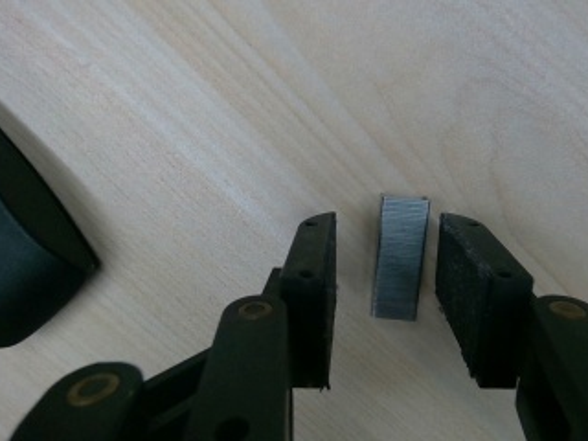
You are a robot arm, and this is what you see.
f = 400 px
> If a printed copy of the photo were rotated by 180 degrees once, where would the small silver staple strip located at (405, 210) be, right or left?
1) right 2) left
2
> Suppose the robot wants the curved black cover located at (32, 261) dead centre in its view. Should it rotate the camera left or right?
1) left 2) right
1
